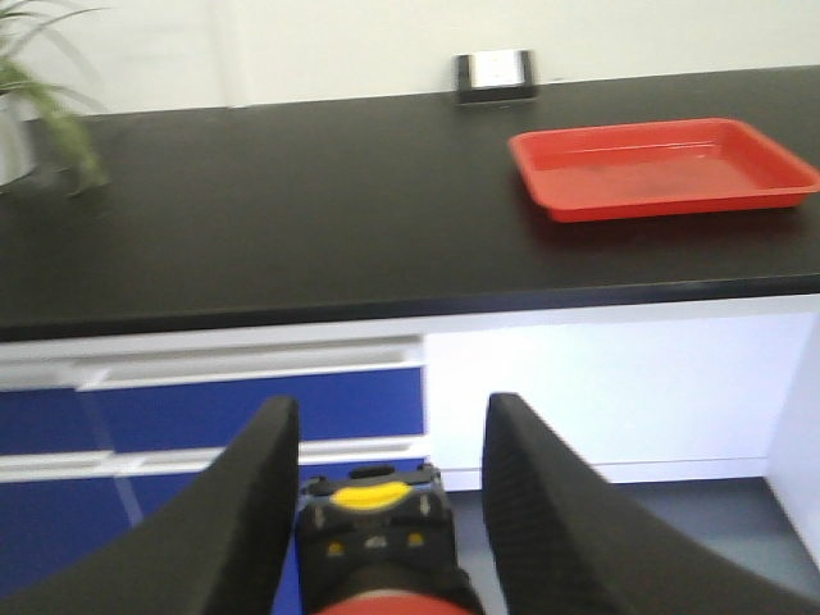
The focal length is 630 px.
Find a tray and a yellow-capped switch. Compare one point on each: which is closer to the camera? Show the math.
Tray: at (713, 163), depth ≈ 86.9 cm
Yellow-capped switch: at (377, 496), depth ≈ 11.9 cm
Depths: 11.9 < 86.9
Closer: yellow-capped switch
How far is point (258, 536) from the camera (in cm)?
8.0
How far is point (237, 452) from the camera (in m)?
0.093
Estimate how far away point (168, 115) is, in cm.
125.0
